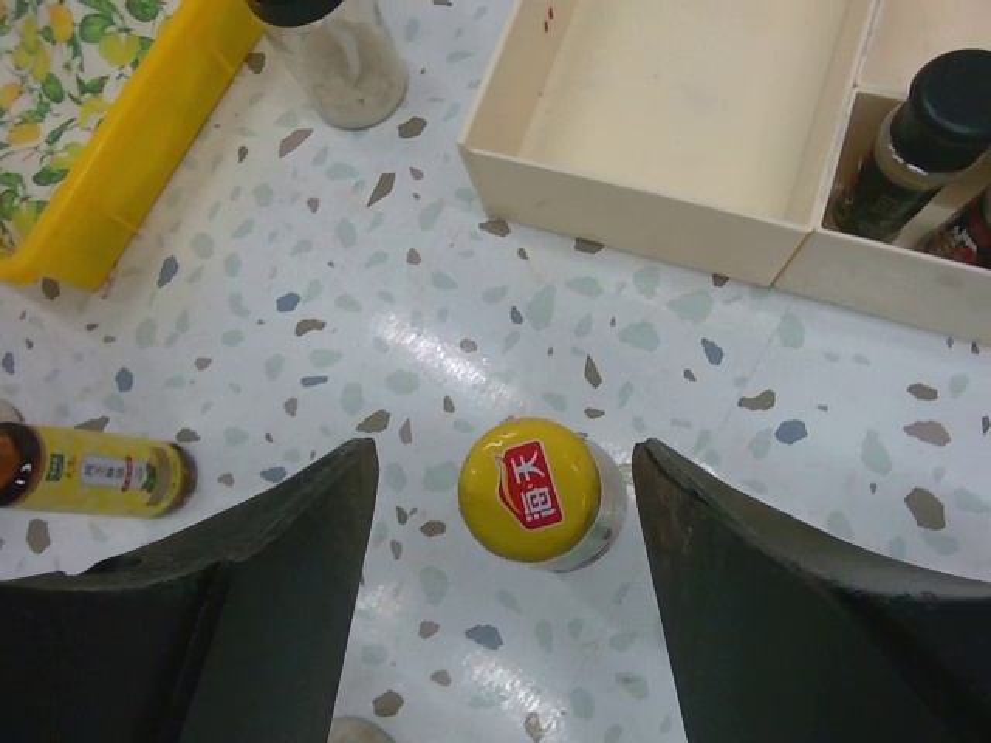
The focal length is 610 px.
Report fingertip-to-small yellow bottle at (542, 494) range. approx. 0.02m
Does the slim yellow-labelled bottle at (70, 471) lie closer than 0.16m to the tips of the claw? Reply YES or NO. NO
